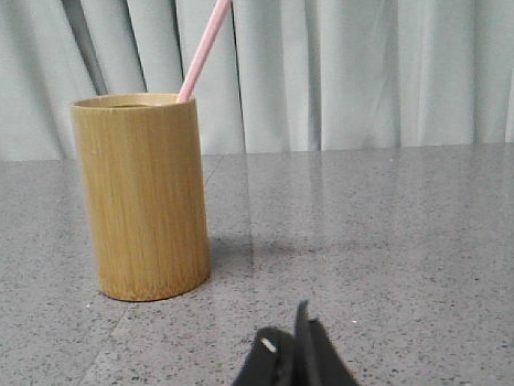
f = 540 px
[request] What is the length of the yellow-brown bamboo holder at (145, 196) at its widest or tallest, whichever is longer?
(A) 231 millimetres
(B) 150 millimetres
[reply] (B) 150 millimetres
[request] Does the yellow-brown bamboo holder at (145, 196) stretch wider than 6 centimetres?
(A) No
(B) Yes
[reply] (B) Yes
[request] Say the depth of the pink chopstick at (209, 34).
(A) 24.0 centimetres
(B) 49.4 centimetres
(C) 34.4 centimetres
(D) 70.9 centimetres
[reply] (C) 34.4 centimetres
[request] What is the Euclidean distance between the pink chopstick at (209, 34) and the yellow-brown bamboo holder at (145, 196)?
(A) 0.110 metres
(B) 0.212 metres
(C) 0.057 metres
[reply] (A) 0.110 metres
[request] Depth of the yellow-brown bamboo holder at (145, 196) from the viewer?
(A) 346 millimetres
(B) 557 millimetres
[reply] (A) 346 millimetres
